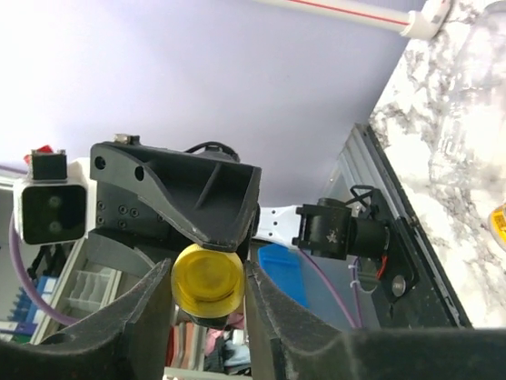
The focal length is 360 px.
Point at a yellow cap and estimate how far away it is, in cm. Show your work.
Location: (207, 276)
Edge pixels: (199, 316), (214, 251)
Size in pixels = sqrt((214 - 199)^2 + (316 - 251)^2) = 67 px
Actual size: about 2.7 cm
Distance from the camera = focal length * actual size / size in pixels = 360 * 2.7 / 67 = 14.5 cm
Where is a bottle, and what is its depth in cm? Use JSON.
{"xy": [471, 156], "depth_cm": 42.0}
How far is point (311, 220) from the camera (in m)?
0.520
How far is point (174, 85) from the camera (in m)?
0.697
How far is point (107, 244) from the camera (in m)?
0.220
